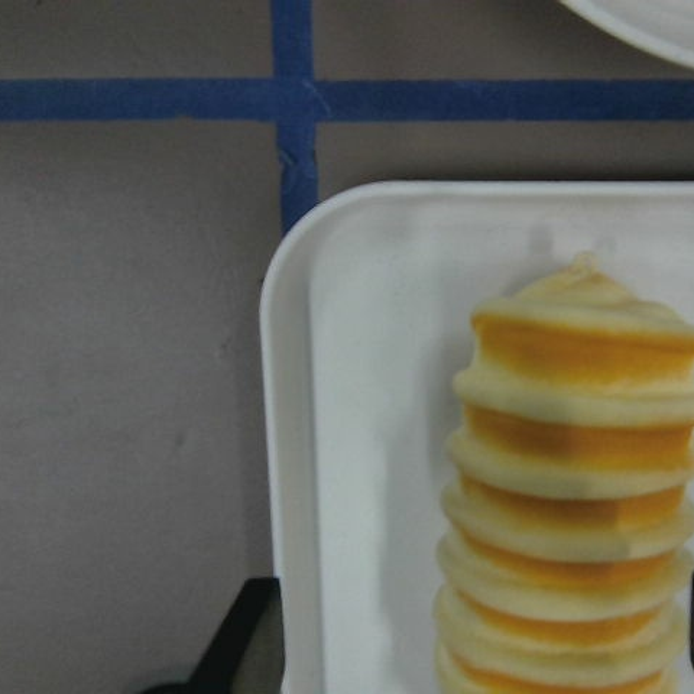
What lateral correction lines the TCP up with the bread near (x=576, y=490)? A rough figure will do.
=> About 2cm to the right.
